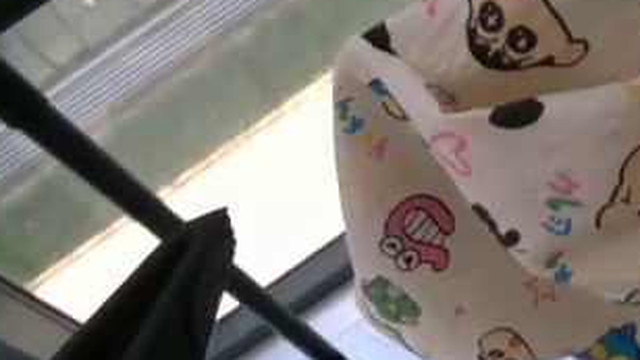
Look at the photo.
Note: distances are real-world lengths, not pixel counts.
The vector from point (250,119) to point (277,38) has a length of 0.17 m.
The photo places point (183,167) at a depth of 1.34 m.
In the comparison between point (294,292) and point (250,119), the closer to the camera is point (250,119).
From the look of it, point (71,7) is 1.09 m from the camera.
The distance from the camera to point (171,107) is 1.26 m.
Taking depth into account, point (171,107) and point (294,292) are 0.51 m apart.
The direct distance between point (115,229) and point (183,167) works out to 0.18 m.
